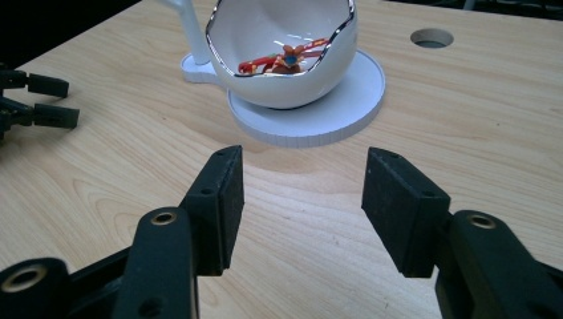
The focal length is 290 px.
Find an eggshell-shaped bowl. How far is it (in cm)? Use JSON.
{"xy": [252, 25], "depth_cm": 30.7}
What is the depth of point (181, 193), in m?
0.256
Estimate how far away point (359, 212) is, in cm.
22.1
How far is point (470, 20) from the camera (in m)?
0.375
